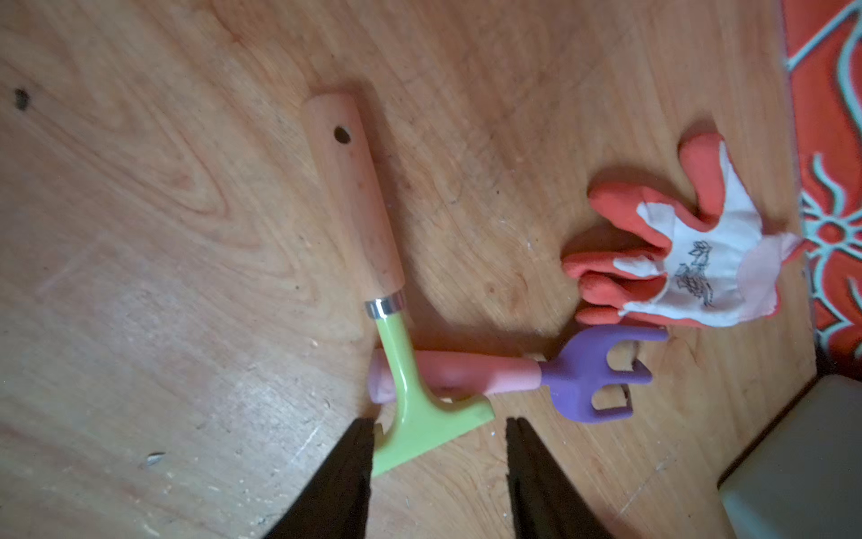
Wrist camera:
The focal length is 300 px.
Input: Am I, at my fingertips, closer than 2in to the pink handle?
Output: nope
Input: sideways move needed to align with the orange-and-white glove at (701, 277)? A rough figure will do.
Output: right 8in
Input: Would the orange-and-white glove remain out ahead of the end effector after it moves 9.8in forward?
Output: nope
